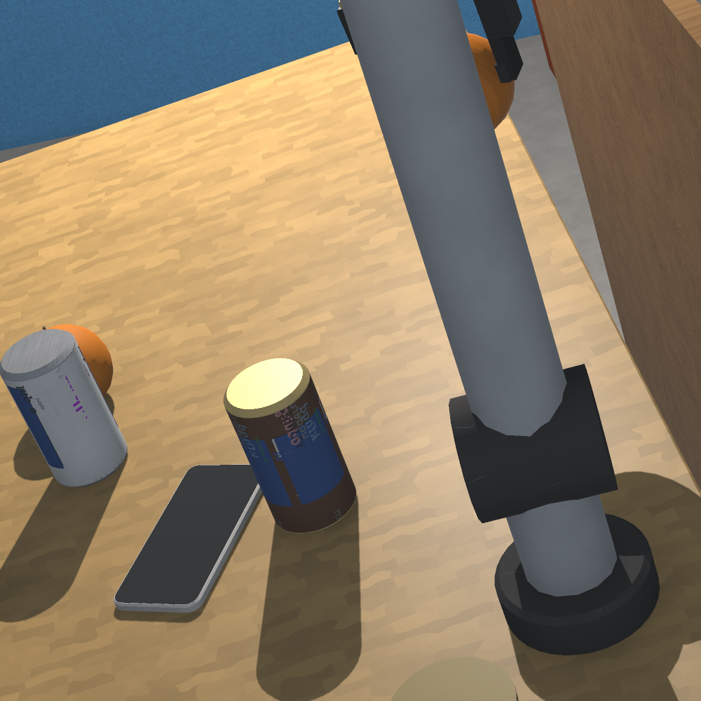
Operator: the depth at the phone @ (191, 540)?
Robot: Approximately 125.5 cm.
Operator: is the camera less than 59 cm away from the spot at (516, 12)
Yes or no?
Robot: no
Operator: If I'm looking through this camera, how far away is the spot at (498, 284)?
Robot: It's about 93.3 cm away.
Operator: Can you tell how far the can @ (63, 407) is from the camera?
Robot: About 132.2 cm from the camera.
Operator: Estimate the camera's range to the spot at (277, 462).
Robot: I'd estimate 118.8 cm.
Operator: depth of the spot at (274, 487)
Robot: 120.6 cm, roughly.
